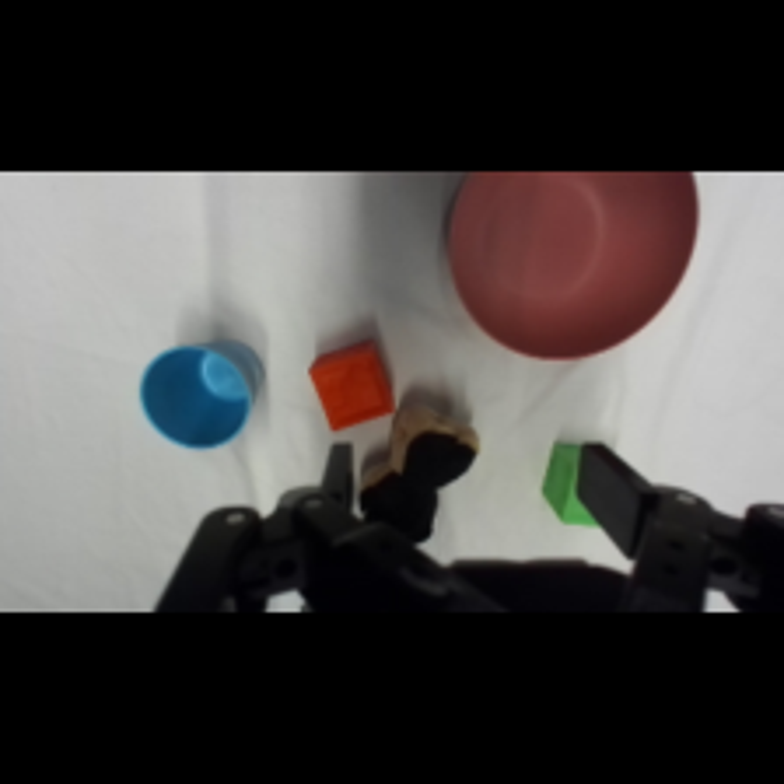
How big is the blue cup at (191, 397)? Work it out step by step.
Real size ≈ 9.3 cm
Opposite edges: (141, 397), (250, 397)
Apparent size = 250 - 141 = 109 px
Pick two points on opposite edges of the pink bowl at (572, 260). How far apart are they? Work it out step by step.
Real size ≈ 17.5 cm
Opposite edges: (453, 266), (684, 266)
Apparent size = 684 - 453 = 231 px
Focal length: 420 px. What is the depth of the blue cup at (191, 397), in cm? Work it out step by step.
Depth = focal length × real size / apparent size = 420 × 9.3 / 109 = 35.8 cm
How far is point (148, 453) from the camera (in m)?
0.41
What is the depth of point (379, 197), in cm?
34.5
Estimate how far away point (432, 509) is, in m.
0.37
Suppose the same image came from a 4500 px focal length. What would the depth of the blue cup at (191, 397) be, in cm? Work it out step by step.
Depth = focal length × real size / apparent size = 4500 × 9.3 / 109 = 383.9 cm
